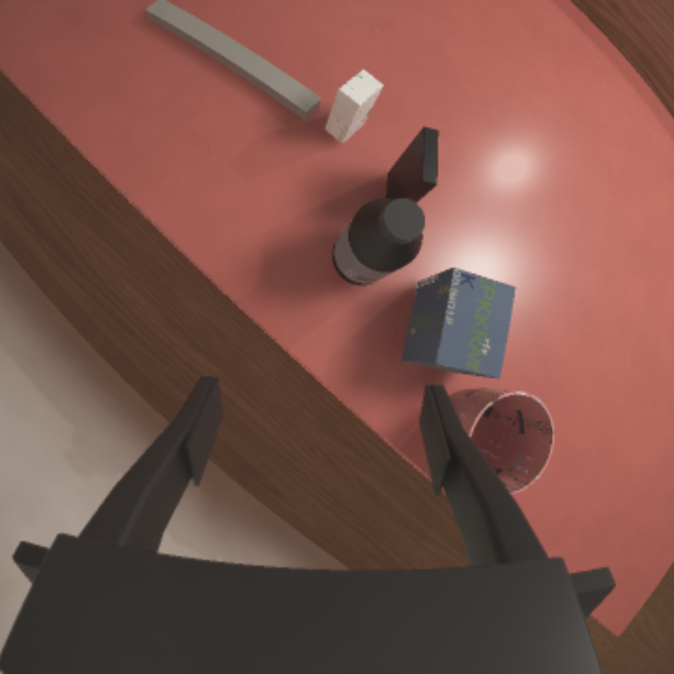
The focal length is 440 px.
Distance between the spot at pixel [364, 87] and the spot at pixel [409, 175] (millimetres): 91
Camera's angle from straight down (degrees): 10
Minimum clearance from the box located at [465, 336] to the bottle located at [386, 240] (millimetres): 33
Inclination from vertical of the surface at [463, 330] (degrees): 90
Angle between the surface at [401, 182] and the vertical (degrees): 0
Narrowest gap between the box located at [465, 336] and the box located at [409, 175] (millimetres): 65
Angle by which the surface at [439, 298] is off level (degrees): 89
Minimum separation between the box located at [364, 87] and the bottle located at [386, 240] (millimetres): 92
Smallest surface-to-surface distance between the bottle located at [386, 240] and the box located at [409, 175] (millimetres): 18
